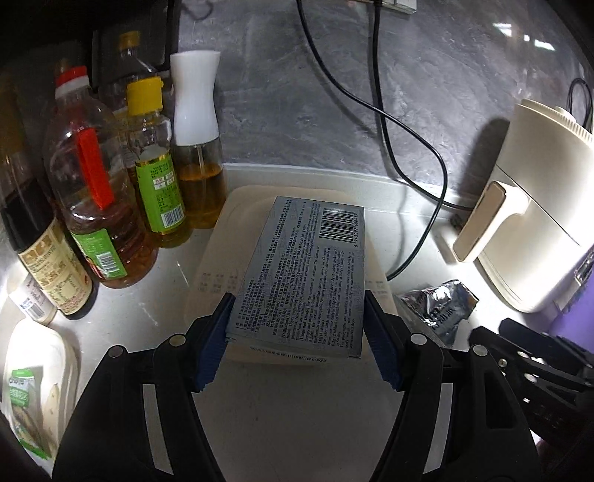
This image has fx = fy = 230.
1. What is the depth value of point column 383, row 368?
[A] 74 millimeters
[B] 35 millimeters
A
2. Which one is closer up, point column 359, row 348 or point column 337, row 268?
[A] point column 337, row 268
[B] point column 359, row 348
B
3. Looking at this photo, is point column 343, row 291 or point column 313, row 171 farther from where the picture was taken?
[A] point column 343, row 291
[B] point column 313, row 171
B
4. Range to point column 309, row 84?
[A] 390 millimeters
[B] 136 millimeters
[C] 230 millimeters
C
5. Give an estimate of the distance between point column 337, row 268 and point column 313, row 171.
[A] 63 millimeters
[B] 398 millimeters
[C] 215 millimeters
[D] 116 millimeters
C
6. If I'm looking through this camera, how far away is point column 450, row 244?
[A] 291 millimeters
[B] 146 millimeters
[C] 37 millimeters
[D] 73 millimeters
A
